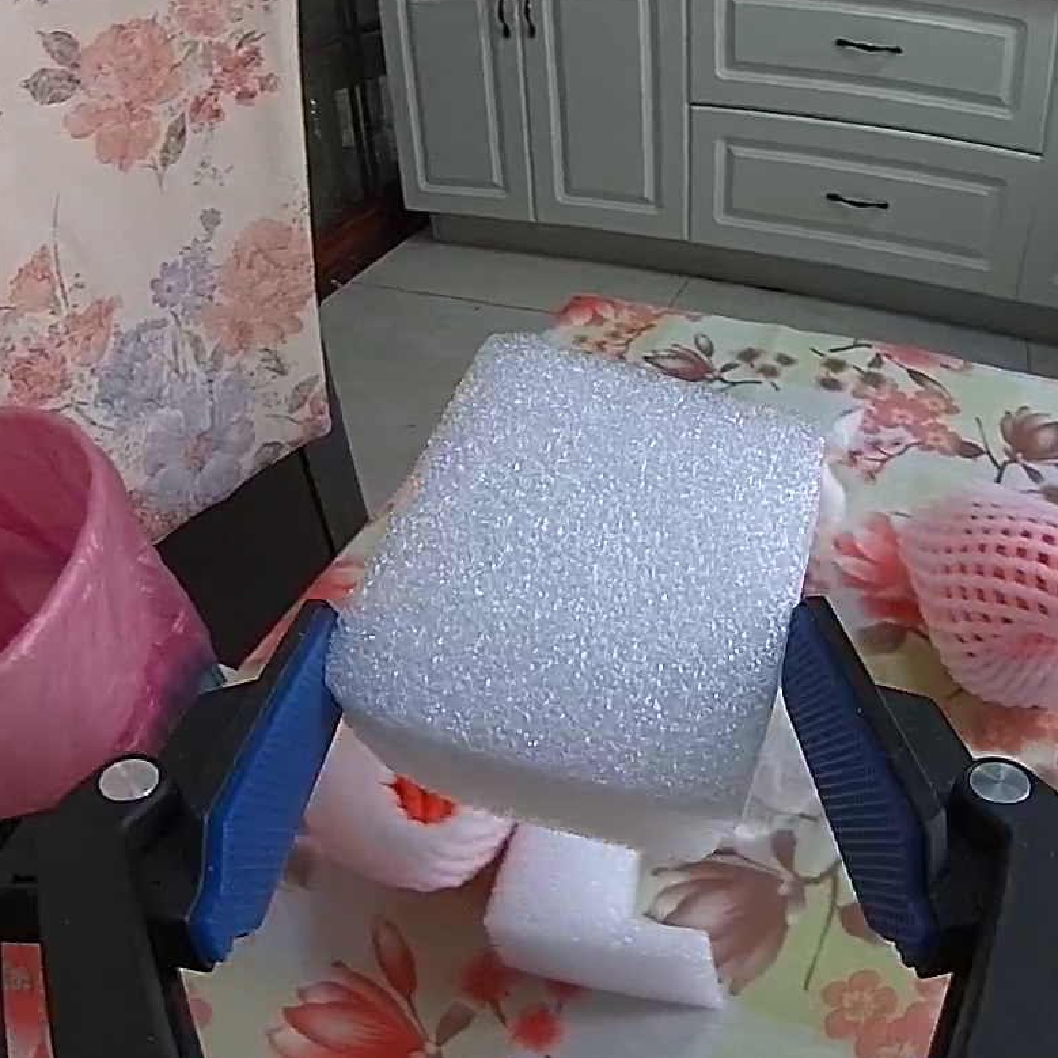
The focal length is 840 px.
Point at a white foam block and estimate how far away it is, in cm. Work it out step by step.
Pixel: (562, 630)
Edge pixels: (383, 535), (782, 653)
Span in the image = √((782 - 383)² + (653 - 535)²) = 416 px
Real span ≈ 5.9 cm
Distance = focal length × real span / span in the image = 840 × 5.9 / 416 = 11.9 cm
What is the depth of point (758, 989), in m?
0.213
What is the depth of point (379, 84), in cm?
215.8
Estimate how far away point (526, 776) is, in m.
0.101
